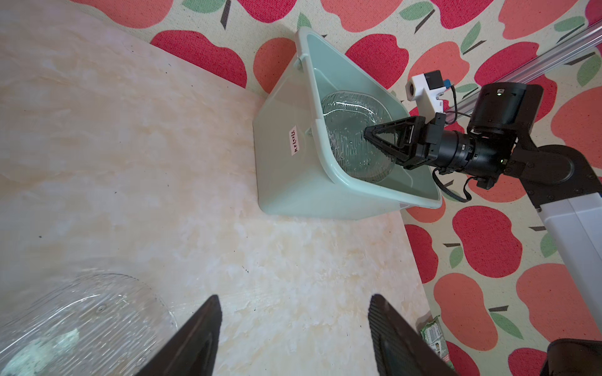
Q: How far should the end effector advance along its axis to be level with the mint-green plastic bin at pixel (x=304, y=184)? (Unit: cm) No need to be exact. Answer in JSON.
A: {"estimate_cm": 19}
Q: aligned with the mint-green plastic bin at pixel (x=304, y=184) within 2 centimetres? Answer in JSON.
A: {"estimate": false}
